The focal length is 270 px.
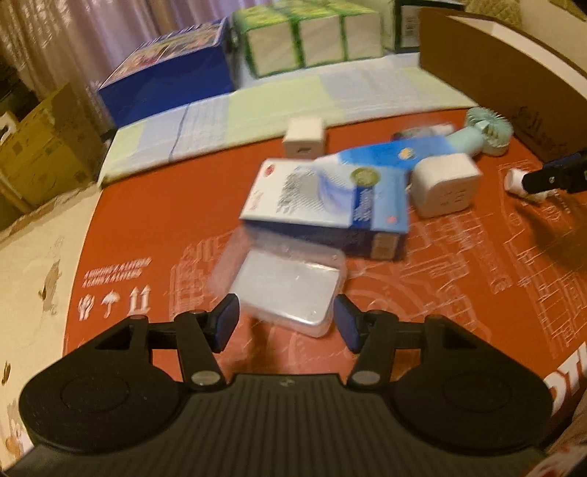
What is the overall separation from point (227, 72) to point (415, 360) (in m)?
0.433

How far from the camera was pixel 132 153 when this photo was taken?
0.340m

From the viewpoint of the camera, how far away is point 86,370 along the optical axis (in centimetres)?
5.1

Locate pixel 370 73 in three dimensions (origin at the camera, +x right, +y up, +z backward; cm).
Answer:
(13.7, 26.0, -37.6)

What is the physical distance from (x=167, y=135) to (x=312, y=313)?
323 millimetres

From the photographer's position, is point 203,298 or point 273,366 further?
point 203,298

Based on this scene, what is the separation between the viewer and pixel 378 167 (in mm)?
202

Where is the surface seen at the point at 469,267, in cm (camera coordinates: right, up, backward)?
(14.5, -2.7, -18.1)

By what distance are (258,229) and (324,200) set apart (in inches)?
2.03

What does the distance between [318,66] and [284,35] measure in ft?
0.276

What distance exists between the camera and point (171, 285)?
0.705ft

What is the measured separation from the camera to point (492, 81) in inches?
9.83

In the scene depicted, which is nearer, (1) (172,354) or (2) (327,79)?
(1) (172,354)

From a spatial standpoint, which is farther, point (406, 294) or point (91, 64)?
point (91, 64)

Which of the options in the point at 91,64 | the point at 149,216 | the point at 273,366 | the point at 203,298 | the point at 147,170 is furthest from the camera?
the point at 91,64

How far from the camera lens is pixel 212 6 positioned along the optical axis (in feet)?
3.246

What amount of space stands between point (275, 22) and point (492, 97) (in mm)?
343

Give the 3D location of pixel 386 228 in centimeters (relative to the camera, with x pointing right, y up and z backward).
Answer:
(6.4, 0.3, -16.9)

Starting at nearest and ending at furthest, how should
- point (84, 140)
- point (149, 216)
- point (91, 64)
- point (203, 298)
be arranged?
1. point (203, 298)
2. point (149, 216)
3. point (84, 140)
4. point (91, 64)

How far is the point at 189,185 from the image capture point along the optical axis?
0.284 metres

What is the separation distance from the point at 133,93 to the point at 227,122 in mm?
190

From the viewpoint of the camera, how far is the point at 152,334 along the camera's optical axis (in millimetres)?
87

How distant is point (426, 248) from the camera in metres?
0.198
